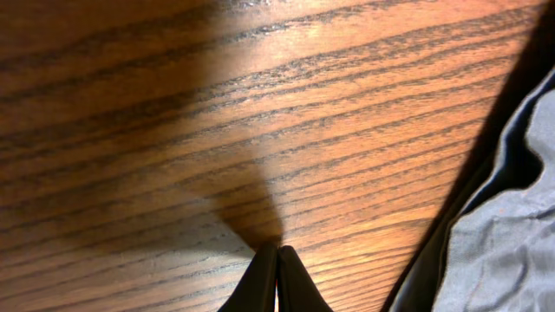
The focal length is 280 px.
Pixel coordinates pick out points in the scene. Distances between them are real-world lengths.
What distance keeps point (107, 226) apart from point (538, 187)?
162mm

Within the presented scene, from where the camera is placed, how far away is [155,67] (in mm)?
61

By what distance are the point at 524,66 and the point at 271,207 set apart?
0.325 ft

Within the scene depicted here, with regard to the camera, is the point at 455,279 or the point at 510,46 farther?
the point at 455,279

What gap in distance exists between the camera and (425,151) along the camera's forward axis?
10.1 cm

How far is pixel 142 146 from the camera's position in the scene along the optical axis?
2.70 inches

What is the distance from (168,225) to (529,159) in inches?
5.43

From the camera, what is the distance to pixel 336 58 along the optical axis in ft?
0.241

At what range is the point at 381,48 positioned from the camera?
0.250ft

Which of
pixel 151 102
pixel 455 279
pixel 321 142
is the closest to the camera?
pixel 151 102

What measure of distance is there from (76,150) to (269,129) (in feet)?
0.152

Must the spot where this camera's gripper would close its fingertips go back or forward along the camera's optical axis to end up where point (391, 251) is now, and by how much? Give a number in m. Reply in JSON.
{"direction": "forward", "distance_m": 0.029}

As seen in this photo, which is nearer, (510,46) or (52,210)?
(52,210)

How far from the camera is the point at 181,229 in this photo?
0.274ft

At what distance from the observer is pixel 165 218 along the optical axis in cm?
8.0

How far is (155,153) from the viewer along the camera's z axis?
0.231ft

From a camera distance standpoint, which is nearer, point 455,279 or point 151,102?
point 151,102

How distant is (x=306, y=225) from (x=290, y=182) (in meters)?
0.021

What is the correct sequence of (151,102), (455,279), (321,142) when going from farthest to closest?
(455,279)
(321,142)
(151,102)

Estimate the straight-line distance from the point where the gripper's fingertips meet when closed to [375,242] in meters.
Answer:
0.047

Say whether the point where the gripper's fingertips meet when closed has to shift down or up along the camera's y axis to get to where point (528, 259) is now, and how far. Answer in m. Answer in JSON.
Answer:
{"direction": "down", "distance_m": 0.022}

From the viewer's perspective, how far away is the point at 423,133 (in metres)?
0.096

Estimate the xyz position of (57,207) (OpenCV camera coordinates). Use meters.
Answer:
(-0.055, 0.013, 0.069)

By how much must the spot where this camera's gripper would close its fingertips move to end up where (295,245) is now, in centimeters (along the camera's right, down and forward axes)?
(0.7, -0.1, 0.7)

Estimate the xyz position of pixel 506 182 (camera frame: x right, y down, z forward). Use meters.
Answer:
(0.094, 0.011, 0.115)

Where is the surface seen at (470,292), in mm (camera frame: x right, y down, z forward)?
(101, 72, 147)

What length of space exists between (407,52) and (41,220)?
0.106m
